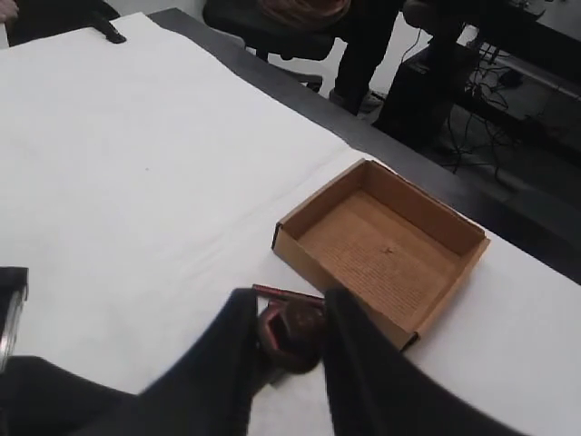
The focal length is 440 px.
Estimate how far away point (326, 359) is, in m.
0.11
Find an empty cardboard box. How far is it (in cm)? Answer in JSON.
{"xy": [381, 248], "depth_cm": 45.6}
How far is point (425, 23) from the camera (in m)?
1.43
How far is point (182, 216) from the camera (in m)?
0.44
